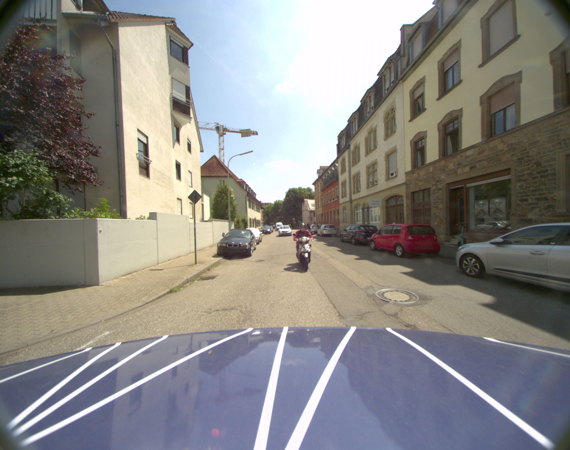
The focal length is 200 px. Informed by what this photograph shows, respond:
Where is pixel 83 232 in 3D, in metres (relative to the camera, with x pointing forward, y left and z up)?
(4.96, 5.02, -0.13)

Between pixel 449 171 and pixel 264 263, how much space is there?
10726mm

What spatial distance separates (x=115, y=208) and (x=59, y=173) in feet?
10.2

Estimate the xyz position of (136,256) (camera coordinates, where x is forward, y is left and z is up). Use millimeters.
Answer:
(6535, 4903, -941)

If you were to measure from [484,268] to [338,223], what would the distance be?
26062 mm

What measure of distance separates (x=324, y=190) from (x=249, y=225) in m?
17.7

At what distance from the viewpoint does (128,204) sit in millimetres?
8727

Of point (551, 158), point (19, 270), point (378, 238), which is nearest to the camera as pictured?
point (19, 270)

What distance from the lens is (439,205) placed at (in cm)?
1125

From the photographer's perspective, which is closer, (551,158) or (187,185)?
(551,158)

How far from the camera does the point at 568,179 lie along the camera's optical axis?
6.29 m

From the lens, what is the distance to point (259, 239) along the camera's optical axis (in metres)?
16.9

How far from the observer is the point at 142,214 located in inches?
383

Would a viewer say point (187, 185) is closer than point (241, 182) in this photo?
Yes

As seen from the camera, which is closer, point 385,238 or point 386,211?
point 385,238

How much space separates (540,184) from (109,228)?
45.1 feet

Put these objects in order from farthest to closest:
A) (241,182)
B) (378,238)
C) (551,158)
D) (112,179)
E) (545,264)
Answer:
(241,182)
(378,238)
(112,179)
(551,158)
(545,264)

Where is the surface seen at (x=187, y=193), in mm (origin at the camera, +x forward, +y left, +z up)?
(16298, 8015, 2778)

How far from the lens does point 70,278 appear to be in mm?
4937

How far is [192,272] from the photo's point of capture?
7.12 metres

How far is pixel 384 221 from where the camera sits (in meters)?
17.3

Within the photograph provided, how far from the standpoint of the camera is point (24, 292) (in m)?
4.79

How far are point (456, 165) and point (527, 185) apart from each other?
10.8ft
